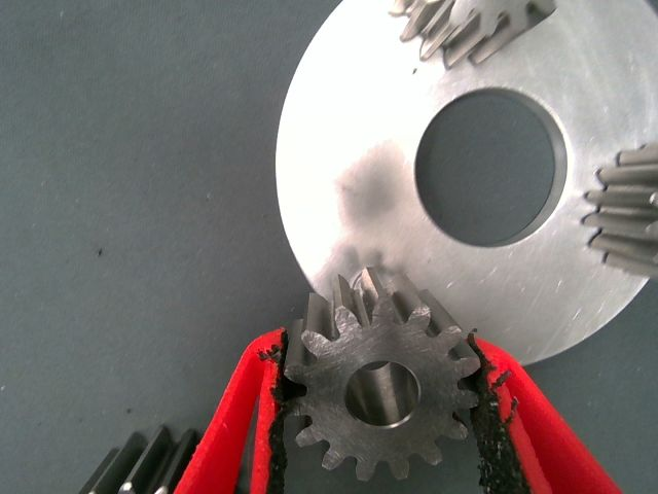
[INFO] point (576,30) depth (from camera) (cm): 12.3
[INFO] line length the round silver plate at pixel (338,153) to point (576,30) (cm): 8.3
[INFO] true distance the smaller gear at pixel (379,396) to point (583,323) (cm): 9.3
[INFO] the smaller gear at pixel (379,396)/the round silver plate at pixel (338,153) farther from lens: round silver plate
